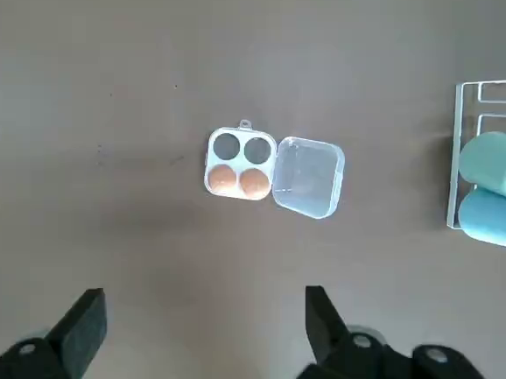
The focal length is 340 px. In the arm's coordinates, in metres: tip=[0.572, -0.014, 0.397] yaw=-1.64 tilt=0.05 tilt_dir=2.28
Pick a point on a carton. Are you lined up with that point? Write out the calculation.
Carton: pixel (241, 162)
Going straight down, the gripper lands at: (230, 171)
Offset right in the picture ≈ 0.016 m
Offset up in the picture ≈ 0.012 m
Picture right, in the arm's axes = (cos(yaw), sin(yaw)) = (cos(-1.64), sin(-1.64)) = (-0.069, -0.998)
Picture up, in the arm's axes = (-sin(yaw), cos(yaw)) = (0.998, -0.069)
Move = offset right × picture right + offset up × picture up = 0.016 × (-0.069, -0.998) + 0.012 × (0.998, -0.069) = (0.011, -0.017) m
New position = tip + move = (0.572, -0.014) + (0.011, -0.017) = (0.583, -0.031) m
Length of the move = √(0.011² + (-0.017)²) = 0.02025 m
Lined up (within 0.02 m)? 0.02025 ≥ 0.02, so no
